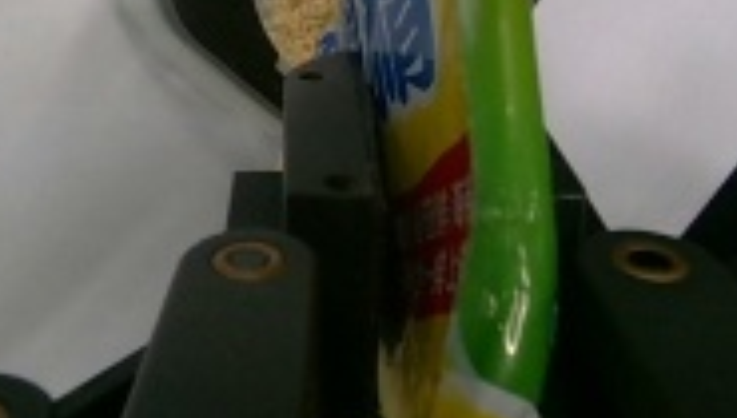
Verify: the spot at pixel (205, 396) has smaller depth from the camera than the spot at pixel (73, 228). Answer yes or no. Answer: yes
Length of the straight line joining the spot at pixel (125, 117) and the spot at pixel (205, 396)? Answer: 19.6 cm
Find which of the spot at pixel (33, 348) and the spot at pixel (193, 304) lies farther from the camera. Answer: the spot at pixel (33, 348)
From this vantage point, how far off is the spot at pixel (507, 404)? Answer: 7.1 cm
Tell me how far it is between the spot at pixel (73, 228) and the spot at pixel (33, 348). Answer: 3.6 cm
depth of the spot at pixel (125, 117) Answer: 24.4 cm
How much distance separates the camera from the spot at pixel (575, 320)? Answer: 7.7 cm
